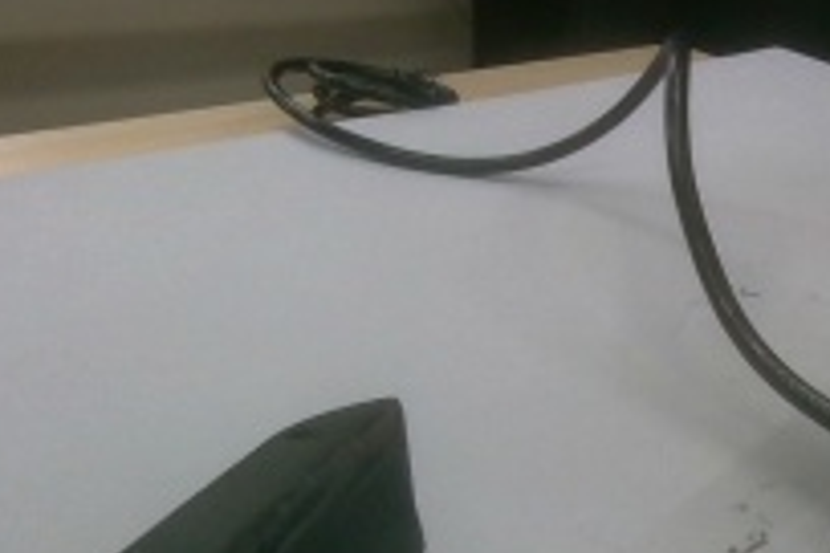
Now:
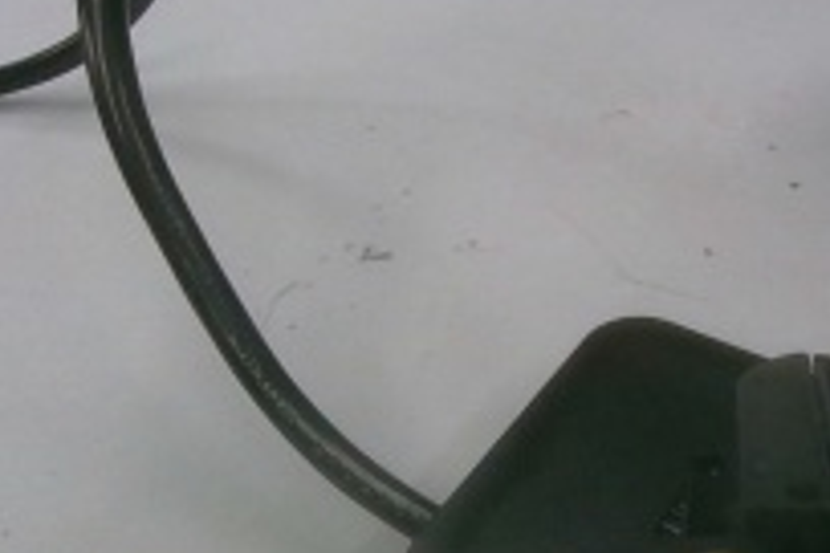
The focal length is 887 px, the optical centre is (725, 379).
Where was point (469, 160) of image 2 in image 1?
[807, 249]
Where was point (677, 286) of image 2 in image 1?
out of view
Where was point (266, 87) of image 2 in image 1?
[666, 189]
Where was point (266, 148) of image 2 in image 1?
[671, 223]
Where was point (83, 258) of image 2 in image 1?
[568, 266]
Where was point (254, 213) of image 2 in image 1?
[669, 258]
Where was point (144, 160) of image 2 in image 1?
[688, 182]
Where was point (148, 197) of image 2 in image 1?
[686, 203]
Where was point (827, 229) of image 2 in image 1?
out of view
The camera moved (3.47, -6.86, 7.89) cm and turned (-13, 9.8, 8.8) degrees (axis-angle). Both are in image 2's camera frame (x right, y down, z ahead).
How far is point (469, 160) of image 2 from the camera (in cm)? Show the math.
In image 1: (807, 249)
Lens distortion: small
With the camera's turn undone = (807, 249) rotated by (13, -9.8, -8.8) degrees = (617, 33)
Shift in x = 617 − 469 = 148 px
Pixels from centre = 617 − 725 = -108 px
Depth = (focal length × move right − pixels from centre × move ahead) / shift = (887 × 3.47 − (-108) × 7.89) / 148 = (3077.89 − (-852.12)) / 148 = 3930.01 / 148 = 26.6 cm
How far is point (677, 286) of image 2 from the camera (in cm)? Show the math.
In image 1: out of view, so can't triangulate
Depth by eye ≈ 23.3 cm
